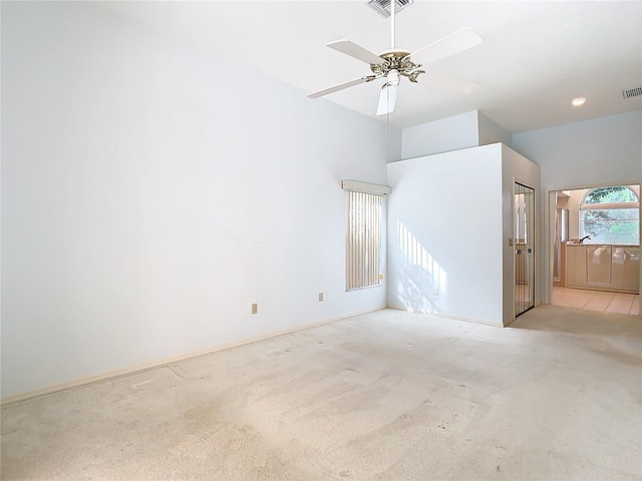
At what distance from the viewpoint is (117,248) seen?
290cm

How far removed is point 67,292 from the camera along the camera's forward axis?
266 cm

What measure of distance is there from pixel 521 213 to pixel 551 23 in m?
2.99

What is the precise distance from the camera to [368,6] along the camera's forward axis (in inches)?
106

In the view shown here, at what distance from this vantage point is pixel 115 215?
9.46ft

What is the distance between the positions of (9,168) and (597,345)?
218 inches

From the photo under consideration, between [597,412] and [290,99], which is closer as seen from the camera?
[597,412]

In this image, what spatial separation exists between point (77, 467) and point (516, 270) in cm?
536

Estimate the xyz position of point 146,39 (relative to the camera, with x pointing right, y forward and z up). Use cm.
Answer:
(-154, 304, 178)

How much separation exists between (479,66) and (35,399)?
499 centimetres

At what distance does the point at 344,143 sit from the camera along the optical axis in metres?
4.90

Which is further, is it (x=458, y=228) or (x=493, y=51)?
(x=458, y=228)

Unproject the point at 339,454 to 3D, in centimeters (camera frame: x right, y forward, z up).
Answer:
(10, 183, -114)

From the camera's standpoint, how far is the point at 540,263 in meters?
5.97

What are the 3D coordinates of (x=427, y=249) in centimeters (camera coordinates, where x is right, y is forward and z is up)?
(161, 517, -13)

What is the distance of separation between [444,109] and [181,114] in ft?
12.1

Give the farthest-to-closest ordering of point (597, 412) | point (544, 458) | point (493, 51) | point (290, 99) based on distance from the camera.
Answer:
point (290, 99) > point (493, 51) > point (597, 412) > point (544, 458)

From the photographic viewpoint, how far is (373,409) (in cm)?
232

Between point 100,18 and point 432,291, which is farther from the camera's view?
point 432,291

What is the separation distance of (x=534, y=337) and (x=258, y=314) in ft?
10.5

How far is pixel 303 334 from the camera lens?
4117 mm

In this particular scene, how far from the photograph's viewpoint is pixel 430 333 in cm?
414

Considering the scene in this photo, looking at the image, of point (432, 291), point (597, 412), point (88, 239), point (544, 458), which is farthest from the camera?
point (432, 291)
